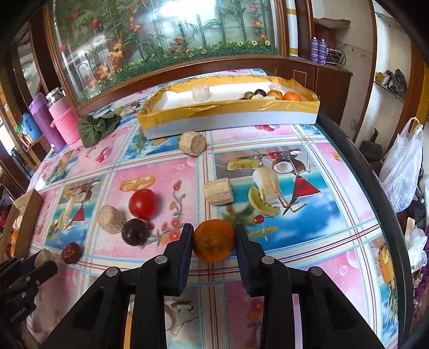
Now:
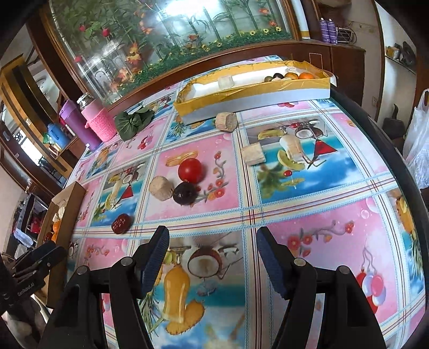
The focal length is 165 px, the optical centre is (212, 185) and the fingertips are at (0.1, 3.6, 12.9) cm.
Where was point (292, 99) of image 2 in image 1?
[272, 122]
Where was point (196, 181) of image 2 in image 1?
[148, 217]
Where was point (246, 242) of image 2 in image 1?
[202, 301]
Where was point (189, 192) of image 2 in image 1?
[138, 233]
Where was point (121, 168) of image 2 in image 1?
[77, 182]
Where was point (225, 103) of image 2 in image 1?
[194, 119]
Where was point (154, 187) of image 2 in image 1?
[102, 219]
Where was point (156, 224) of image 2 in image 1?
[105, 261]
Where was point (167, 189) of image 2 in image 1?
[117, 223]
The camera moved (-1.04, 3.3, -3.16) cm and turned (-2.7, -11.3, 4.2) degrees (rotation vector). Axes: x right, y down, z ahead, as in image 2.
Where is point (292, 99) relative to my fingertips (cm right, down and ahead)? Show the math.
Same point in image 1: (272, 122)
Lens distortion: too large to triangulate
Depth ≈ 23.3 cm
Right of the camera ≈ 13.9 cm
Down from the camera ≈ -14.8 cm
Offset = (right, down, depth) - fingertips = (13.9, -14.8, 23.3) - (0.1, 3.6, 12.9) = (13.8, -18.4, 10.4) cm
Between the fingers? no
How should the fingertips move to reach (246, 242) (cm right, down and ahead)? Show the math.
Same point in image 1: (202, 301)
Lens distortion: too large to triangulate
Depth ≈ 13.9 cm
Right of the camera ≈ 3.1 cm
Down from the camera ≈ 5.1 cm
Offset = (right, down, depth) - fingertips = (3.1, 5.1, 13.9) - (0.1, 3.6, 12.9) = (3.0, 1.5, 1.0) cm
Between the fingers? maybe
